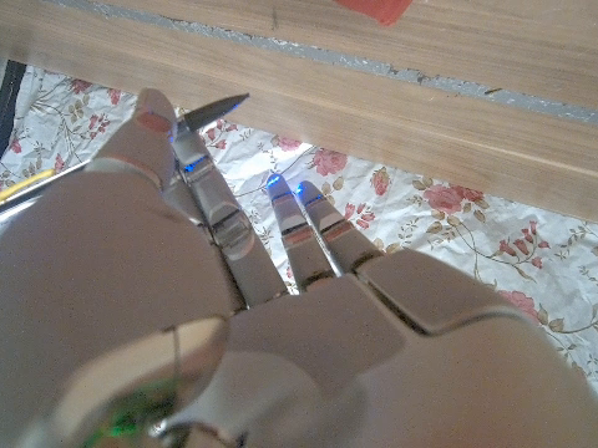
pixel 517,285 camera range:
49 centimetres
sensor-to-pixel 436,213 distance:
51 centimetres
measured distance pixel 530,273 to pixel 388,47:
44 centimetres
pixel 589,210 depth from viewpoint:
47 centimetres
camera depth of pixel 388,47:
24 centimetres
real distance pixel 589,210 to pixel 552,200:
5 centimetres
